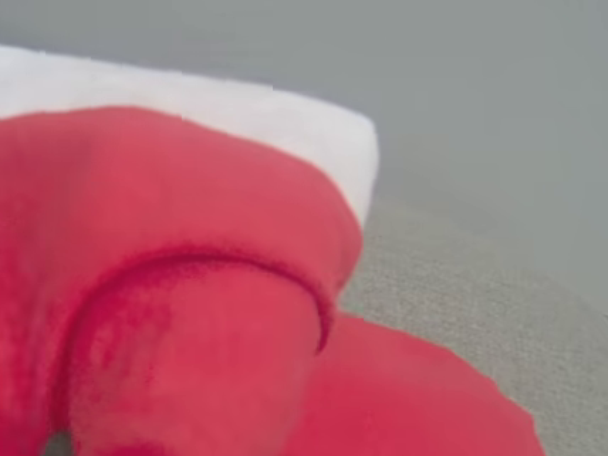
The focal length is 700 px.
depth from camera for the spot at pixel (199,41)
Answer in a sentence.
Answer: Seen from the camera, the spot at pixel (199,41) lies at a depth of 52.4 cm.
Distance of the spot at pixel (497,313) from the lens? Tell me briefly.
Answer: The depth at the spot at pixel (497,313) is 30.5 cm.
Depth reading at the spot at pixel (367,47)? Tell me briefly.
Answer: The depth of the spot at pixel (367,47) is 51.4 cm.
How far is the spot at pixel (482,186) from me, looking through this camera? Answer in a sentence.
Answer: In camera coordinates, the spot at pixel (482,186) has a depth of 58.9 cm.
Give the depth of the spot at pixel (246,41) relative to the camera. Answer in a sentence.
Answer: The distance between the lens and the spot at pixel (246,41) is 52.1 cm.
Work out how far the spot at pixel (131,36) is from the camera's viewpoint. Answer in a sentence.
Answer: The camera sees the spot at pixel (131,36) at a depth of 52.4 cm.
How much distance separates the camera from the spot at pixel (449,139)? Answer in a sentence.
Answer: The z-distance from the camera to the spot at pixel (449,139) is 56.1 cm.
